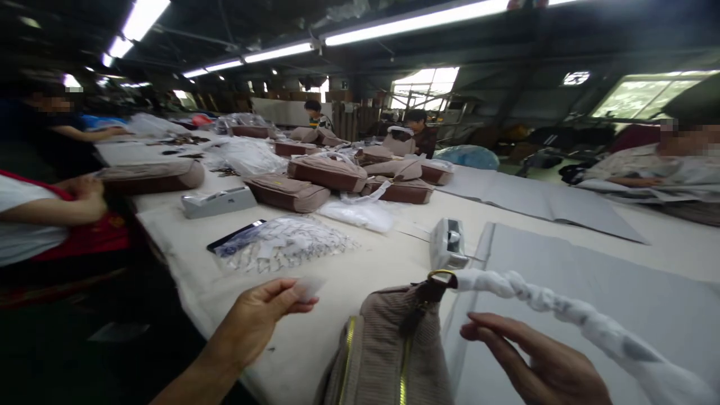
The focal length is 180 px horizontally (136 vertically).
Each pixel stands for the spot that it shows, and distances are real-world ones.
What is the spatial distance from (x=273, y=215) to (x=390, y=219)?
1.424 ft

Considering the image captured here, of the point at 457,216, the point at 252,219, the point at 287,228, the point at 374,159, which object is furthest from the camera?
the point at 374,159

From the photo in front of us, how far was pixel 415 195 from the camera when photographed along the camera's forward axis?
2.545 feet

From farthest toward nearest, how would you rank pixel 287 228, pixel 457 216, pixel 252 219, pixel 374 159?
pixel 374 159, pixel 457 216, pixel 252 219, pixel 287 228

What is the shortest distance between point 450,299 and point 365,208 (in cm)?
43.6

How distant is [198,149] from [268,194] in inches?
50.98

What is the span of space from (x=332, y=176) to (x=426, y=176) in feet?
1.794

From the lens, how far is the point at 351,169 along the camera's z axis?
0.750 m

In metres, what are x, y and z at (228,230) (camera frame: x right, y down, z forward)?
(-0.425, 0.124, 0.560)

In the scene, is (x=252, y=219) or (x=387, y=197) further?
(x=387, y=197)

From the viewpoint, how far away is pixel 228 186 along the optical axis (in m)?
0.908

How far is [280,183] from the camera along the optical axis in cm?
67.3

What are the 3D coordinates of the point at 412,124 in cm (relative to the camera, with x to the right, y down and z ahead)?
(50.6, -99.3, 171.6)

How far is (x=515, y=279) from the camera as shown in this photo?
0.188 meters

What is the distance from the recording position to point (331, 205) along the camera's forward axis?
712mm

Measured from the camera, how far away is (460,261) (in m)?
0.416

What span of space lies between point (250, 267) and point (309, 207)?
12.23 inches

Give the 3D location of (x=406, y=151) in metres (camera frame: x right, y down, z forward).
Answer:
(0.410, -0.598, 1.597)

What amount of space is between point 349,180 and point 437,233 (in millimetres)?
427

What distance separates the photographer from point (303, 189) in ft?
2.164

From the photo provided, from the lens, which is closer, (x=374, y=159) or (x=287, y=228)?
(x=287, y=228)

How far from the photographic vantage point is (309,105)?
211.3 cm
